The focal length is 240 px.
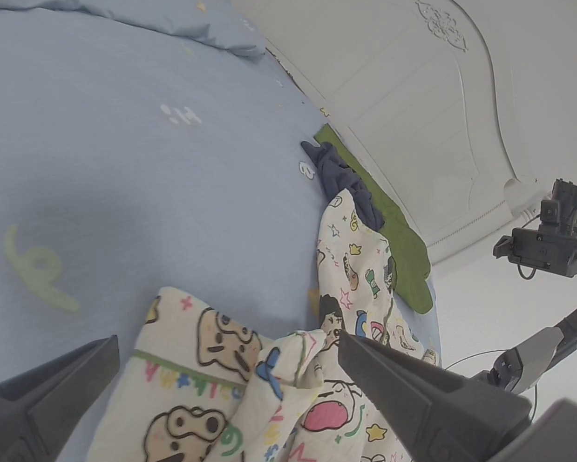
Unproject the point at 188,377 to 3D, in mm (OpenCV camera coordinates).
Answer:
(-46, 75, 104)

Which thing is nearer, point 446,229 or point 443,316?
point 443,316

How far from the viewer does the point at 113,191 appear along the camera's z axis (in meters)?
0.124

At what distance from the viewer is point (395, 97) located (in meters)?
0.763

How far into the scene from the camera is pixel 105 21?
19.1cm

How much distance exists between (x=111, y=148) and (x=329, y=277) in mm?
240

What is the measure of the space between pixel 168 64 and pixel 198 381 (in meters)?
0.349

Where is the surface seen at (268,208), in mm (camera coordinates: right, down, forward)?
(-20, -23, 251)

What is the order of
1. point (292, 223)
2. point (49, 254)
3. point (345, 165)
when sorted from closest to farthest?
point (49, 254) → point (292, 223) → point (345, 165)

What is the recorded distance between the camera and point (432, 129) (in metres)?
0.752

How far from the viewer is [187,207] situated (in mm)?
168

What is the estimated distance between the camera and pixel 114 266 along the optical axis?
10.7cm

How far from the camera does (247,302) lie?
168mm

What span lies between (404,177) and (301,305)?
79.1 centimetres

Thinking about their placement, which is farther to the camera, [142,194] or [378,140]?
[378,140]

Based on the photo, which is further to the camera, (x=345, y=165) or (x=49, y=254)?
(x=345, y=165)

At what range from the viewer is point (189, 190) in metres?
0.177

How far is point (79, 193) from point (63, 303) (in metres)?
0.065

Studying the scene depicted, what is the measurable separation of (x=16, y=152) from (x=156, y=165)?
0.099m

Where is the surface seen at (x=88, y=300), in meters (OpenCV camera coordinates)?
(-0.094, 0.036, 0.089)

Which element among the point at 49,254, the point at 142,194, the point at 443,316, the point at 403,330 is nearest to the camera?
the point at 49,254

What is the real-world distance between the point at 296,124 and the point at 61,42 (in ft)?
1.489

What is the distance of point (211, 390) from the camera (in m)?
0.108
